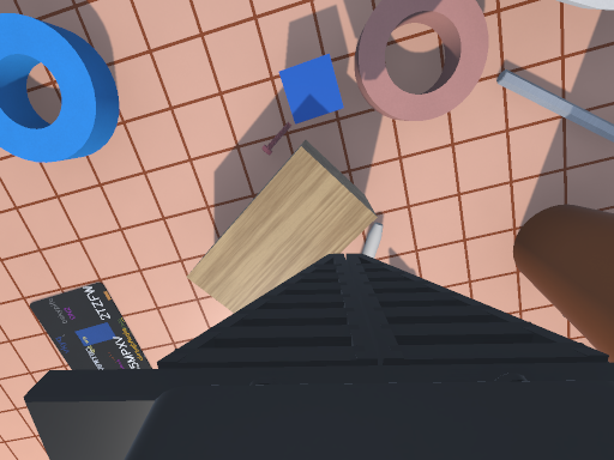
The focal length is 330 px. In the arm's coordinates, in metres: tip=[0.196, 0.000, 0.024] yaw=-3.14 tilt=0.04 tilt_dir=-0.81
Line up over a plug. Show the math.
Plug: at (373, 240)
Where the gripper would land: (338, 228)
Error right in the image: about 0.022 m
Error up in the image: about -0.019 m
Image right, in the arm's axes = (cos(yaw), sin(yaw)) = (cos(-3.14), sin(-3.14)) = (-1.000, -0.002)
Image up, in the arm's axes = (-sin(yaw), cos(yaw)) = (0.002, -1.000)
Move = error right * image right + error up * image up = 0.022 * (-1.000, -0.002) + (-0.019) * (0.002, -1.000) = (-0.022, 0.019) m
New position = tip + move = (0.196, 0.000) + (-0.022, 0.019) = (0.174, 0.019) m
Length of the move = sqrt((-0.022)^2 + 0.019^2) = 0.029 m
Already lined up (within 0.02 m)? 0.029 >= 0.02, so no
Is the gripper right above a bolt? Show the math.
Bolt: at (276, 139)
Where the gripper would land: (338, 228)
Error right in the image: about -0.029 m
Error up in the image: about 0.035 m
Image right, in the arm's axes = (cos(yaw), sin(yaw)) = (cos(-3.14), sin(-3.14)) = (-1.000, -0.002)
Image up, in the arm's axes = (-sin(yaw), cos(yaw)) = (0.002, -1.000)
Move = error right * image right + error up * image up = -0.029 * (-1.000, -0.002) + 0.035 * (0.002, -1.000) = (0.029, -0.035) m
New position = tip + move = (0.196, 0.000) + (0.029, -0.035) = (0.225, -0.035) m
Length of the move = sqrt(0.029^2 + (-0.035)^2) = 0.045 m
Lined up (within 0.02 m)? 0.045 >= 0.02, so no
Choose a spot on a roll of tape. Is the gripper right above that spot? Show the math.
Roll of tape: at (459, 56)
Where the gripper would land: (338, 228)
Error right in the image: about 0.053 m
Error up in the image: about 0.068 m
Image right, in the arm's axes = (cos(yaw), sin(yaw)) = (cos(-3.14), sin(-3.14)) = (-1.000, -0.002)
Image up, in the arm's axes = (-sin(yaw), cos(yaw)) = (0.002, -1.000)
Move = error right * image right + error up * image up = 0.053 * (-1.000, -0.002) + 0.068 * (0.002, -1.000) = (-0.053, -0.068) m
New position = tip + move = (0.196, 0.000) + (-0.053, -0.068) = (0.143, -0.068) m
Length of the move = sqrt((-0.053)^2 + (-0.068)^2) = 0.086 m
Lined up (within 0.02 m)? 0.086 >= 0.02, so no
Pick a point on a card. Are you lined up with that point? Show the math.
Card: at (89, 330)
Where the gripper would land: (338, 228)
Error right in the image: about -0.158 m
Error up in the image: about -0.082 m
Image right, in the arm's axes = (cos(yaw), sin(yaw)) = (cos(-3.14), sin(-3.14)) = (-1.000, -0.002)
Image up, in the arm's axes = (-sin(yaw), cos(yaw)) = (0.002, -1.000)
Move = error right * image right + error up * image up = -0.158 * (-1.000, -0.002) + (-0.082) * (0.002, -1.000) = (0.158, 0.082) m
New position = tip + move = (0.196, 0.000) + (0.158, 0.082) = (0.354, 0.082) m
Length of the move = sqrt(0.158^2 + 0.082^2) = 0.178 m
Lined up (within 0.02 m)? 0.178 >= 0.02, so no
